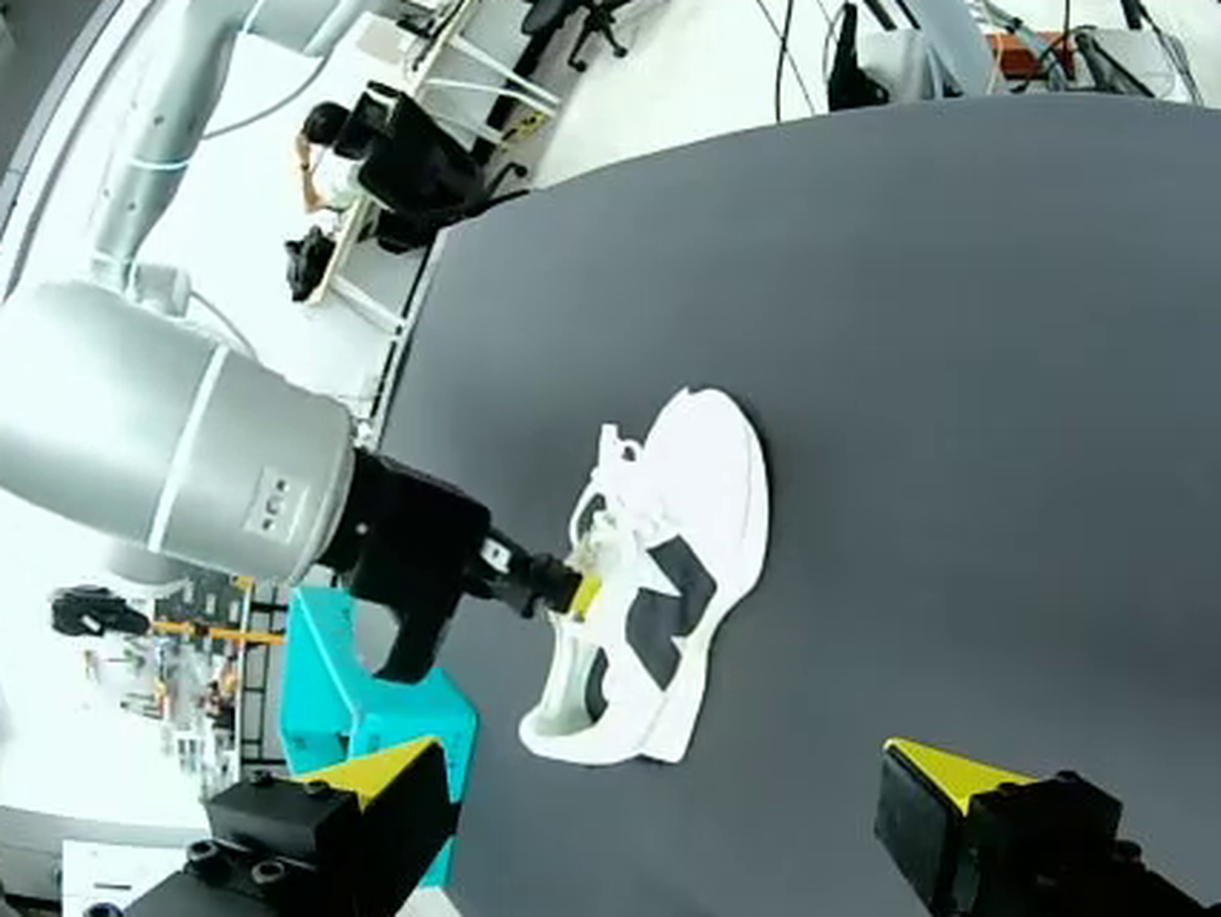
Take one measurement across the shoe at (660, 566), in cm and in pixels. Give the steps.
Physical span ~ 29.2 cm
Edges: (612, 762), (704, 389)
Apparent span = sqrt((704 - 612)**2 + (762 - 389)**2) = 384 px
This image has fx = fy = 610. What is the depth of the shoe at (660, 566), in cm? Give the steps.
Depth = focal length * physical span / apparent span = 610 * 29.2 / 384 = 46.4 cm
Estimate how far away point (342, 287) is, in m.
2.42
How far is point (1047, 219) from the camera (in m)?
0.31
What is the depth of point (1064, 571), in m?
0.28
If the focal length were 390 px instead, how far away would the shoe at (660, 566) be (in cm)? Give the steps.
Depth = focal length * physical span / apparent span = 390 * 29.2 / 384 = 29.7 cm
